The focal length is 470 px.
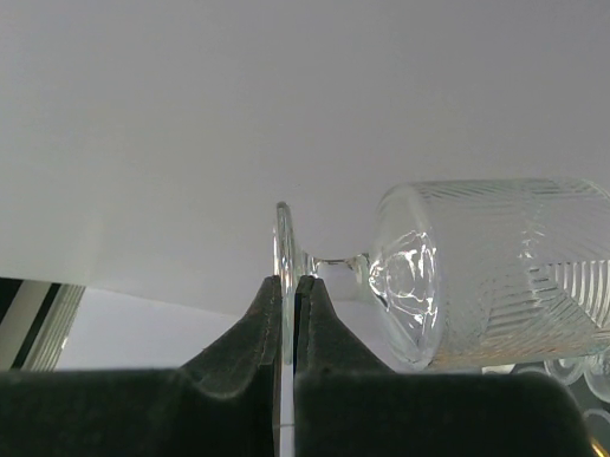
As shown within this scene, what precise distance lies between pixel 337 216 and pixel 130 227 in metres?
0.35

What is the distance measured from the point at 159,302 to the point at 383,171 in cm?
71.7

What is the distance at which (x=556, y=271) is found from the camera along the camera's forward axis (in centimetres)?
14.5

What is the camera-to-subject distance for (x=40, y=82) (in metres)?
0.49

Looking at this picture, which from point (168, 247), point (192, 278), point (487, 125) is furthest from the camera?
point (192, 278)

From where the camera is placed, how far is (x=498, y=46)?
1.226 feet

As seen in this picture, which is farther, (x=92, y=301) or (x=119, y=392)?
(x=92, y=301)

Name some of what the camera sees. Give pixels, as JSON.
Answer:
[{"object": "wine glass", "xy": [504, 269]}]

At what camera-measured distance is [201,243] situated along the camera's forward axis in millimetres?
788

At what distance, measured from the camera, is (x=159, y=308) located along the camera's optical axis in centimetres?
106.6

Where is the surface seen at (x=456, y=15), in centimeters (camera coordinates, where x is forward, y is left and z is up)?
(35.7, -11.9, 16.7)

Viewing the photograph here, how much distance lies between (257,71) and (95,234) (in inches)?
20.24

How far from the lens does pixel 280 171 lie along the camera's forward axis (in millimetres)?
581

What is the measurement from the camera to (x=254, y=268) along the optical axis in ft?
2.77

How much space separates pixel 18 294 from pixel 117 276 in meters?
2.14

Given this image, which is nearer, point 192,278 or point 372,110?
point 372,110

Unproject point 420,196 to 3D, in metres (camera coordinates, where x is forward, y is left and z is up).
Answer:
(0.151, -0.038, 0.010)

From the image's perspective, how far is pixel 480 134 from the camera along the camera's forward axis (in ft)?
1.52
